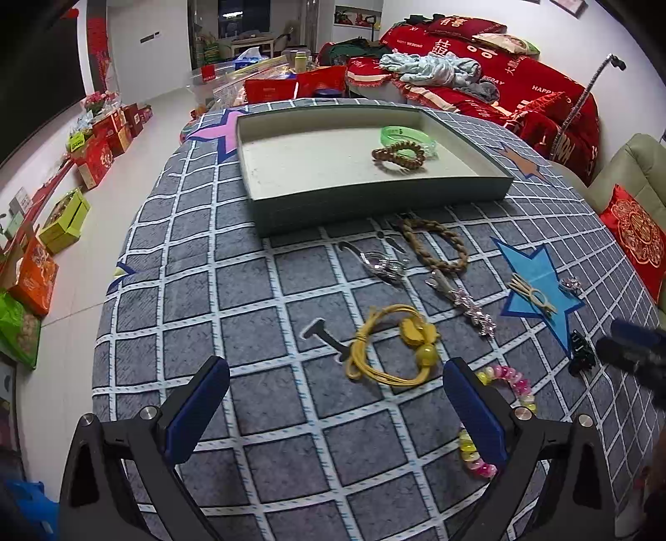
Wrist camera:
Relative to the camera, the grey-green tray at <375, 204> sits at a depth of 19.8cm.
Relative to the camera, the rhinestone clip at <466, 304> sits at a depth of 15.8cm.
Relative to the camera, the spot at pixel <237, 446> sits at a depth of 10.7cm.
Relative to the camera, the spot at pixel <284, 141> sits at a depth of 28.0cm.
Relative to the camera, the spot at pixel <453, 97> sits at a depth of 101.5cm.
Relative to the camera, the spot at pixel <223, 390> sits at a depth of 10.0cm.
